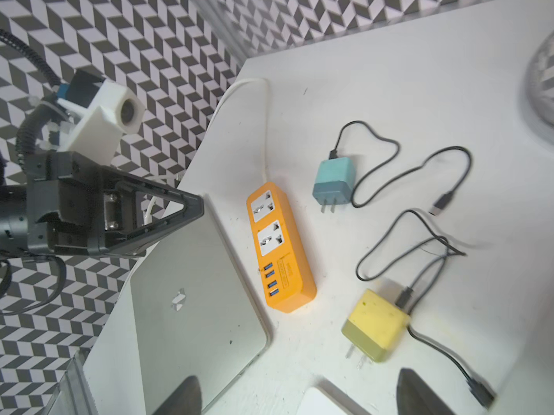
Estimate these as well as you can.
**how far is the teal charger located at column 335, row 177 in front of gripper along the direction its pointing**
232 millimeters

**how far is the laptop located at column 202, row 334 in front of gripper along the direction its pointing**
186 millimeters

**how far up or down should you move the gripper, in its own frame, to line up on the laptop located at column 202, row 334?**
Down 168 millimeters

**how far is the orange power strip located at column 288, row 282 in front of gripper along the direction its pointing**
163 millimeters

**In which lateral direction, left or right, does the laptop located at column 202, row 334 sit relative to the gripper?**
Left

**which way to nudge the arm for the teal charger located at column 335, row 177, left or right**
Right

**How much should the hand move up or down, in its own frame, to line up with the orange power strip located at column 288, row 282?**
Down 75 millimeters

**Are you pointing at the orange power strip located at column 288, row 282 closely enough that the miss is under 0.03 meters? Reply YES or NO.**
NO

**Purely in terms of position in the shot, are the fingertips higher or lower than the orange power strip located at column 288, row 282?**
Lower

